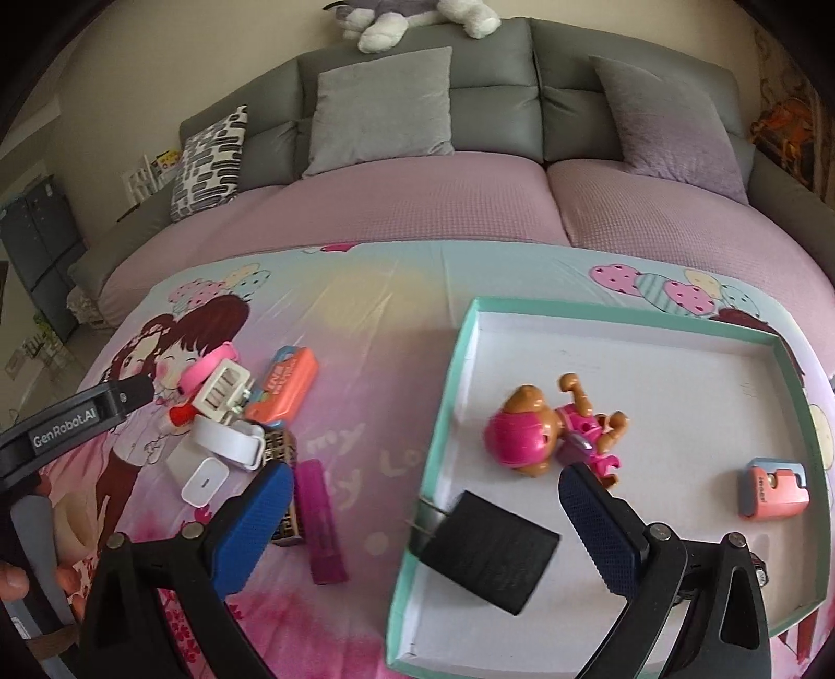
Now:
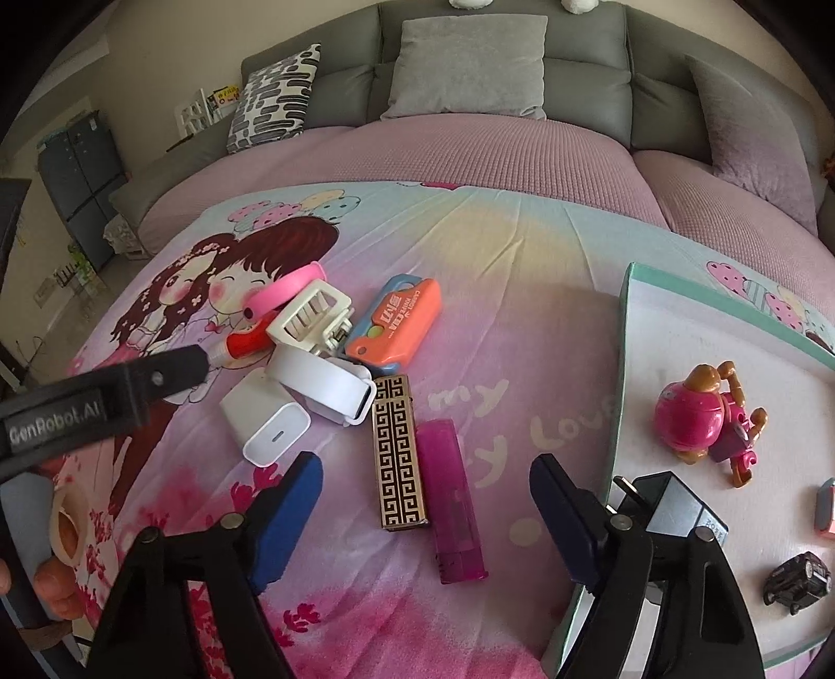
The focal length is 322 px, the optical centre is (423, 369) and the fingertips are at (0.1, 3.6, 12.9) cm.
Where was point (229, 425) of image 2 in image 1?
[173, 478]
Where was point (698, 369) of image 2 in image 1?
[517, 391]
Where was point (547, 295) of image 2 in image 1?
[406, 341]
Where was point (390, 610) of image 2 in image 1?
[285, 606]
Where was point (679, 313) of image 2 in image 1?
[538, 331]
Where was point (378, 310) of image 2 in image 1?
[267, 379]
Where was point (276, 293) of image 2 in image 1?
[199, 372]
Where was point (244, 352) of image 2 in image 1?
[183, 421]
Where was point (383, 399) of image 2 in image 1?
[271, 449]
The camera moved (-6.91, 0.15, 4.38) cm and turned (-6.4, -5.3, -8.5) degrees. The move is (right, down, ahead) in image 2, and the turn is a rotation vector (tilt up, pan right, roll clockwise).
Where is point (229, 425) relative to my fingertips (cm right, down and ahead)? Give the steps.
In image 1: (173, 478)
Lens distortion: too large to triangulate
Depth ≈ 15.4 cm
Right of the camera ≈ -10.8 cm
Down from the camera ≈ 3.1 cm
From the fingertips = (right, down, depth) - fingertips = (-10.8, 3.1, 15.4) - (0.1, 3.6, 12.9) = (-10.9, -0.5, 2.5) cm
Between the fingers? no
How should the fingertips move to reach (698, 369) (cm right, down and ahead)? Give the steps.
In image 1: (517, 391)
Lens distortion: too large to triangulate
Depth ≈ 11.1 cm
Right of the camera ≈ 13.0 cm
Down from the camera ≈ 0.0 cm
From the fingertips = (right, down, depth) - fingertips = (13.0, 0.0, 11.1) - (0.1, 3.6, 12.9) = (12.9, -3.6, -1.8) cm
Between the fingers? no
